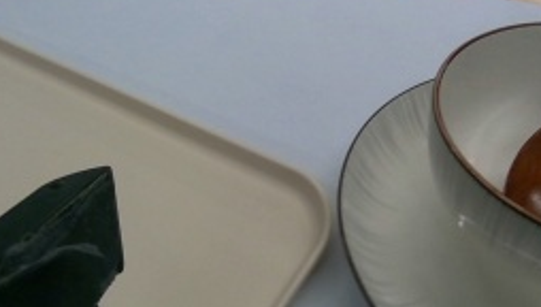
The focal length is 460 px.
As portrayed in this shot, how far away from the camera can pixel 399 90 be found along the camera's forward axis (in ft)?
0.93

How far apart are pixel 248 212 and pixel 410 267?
0.08 m

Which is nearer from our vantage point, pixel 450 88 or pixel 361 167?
pixel 450 88

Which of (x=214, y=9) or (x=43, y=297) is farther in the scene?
(x=214, y=9)

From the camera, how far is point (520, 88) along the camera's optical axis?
0.673 feet

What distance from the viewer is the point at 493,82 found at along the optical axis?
0.20m

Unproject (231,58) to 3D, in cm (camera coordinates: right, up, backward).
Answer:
(-2.6, 6.5, -32.1)

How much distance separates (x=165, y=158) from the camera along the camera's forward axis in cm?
25.7

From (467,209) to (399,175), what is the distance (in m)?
0.07

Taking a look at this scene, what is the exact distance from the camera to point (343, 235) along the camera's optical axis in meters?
0.18

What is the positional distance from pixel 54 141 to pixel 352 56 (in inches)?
7.56

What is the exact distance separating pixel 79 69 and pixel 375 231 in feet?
0.77

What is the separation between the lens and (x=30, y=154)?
0.27 metres

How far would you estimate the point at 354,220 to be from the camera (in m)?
0.19

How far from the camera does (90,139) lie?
273mm

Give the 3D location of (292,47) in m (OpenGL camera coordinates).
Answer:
(0.016, 0.073, -0.323)

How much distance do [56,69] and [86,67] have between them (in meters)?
0.02

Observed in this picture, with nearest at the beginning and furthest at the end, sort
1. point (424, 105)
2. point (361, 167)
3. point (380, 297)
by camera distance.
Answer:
point (380, 297) → point (361, 167) → point (424, 105)

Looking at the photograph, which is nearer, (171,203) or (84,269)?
(84,269)

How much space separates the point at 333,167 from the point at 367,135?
0.118 ft

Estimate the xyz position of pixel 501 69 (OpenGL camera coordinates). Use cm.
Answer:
(10.3, 3.8, -19.9)

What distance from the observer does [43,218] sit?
0.07 meters

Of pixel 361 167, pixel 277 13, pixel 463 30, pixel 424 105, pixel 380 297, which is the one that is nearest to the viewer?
pixel 380 297
